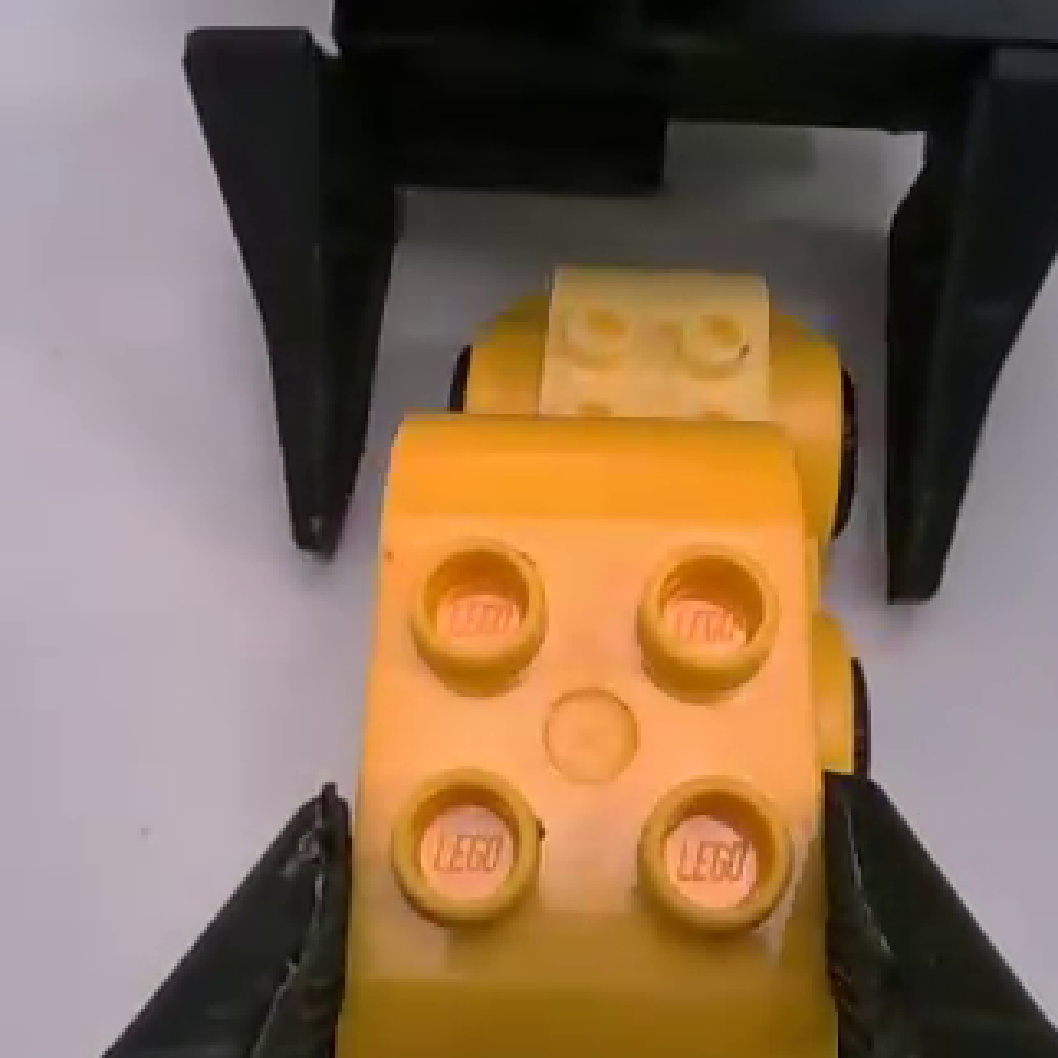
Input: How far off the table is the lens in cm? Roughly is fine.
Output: The camera is at 19 cm.
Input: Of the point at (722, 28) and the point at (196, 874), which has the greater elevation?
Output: The point at (722, 28) is higher.
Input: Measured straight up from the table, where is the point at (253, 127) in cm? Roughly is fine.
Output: It's 6 cm up.
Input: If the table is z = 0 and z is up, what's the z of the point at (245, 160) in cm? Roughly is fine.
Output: Its height is 5 cm.
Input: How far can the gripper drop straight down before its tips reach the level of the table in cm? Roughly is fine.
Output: The drop is 9 cm.
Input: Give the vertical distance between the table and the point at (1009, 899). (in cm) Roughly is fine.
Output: Its height is 0 cm.
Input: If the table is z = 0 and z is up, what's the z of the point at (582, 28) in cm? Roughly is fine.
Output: It's 6 cm up.
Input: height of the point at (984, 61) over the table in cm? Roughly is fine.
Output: Its height is 6 cm.
